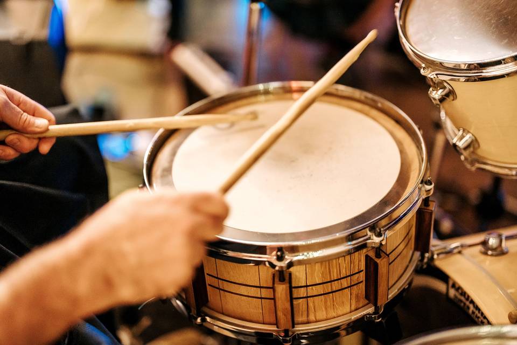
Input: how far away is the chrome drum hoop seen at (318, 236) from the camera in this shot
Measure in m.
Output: 0.873
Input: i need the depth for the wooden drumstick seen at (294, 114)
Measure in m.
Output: 0.900
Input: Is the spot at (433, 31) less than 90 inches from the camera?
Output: yes
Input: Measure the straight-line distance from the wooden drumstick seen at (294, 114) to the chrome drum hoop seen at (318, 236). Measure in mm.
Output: 161
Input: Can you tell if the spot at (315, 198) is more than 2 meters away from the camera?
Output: no
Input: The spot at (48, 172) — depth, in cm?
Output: 108.8
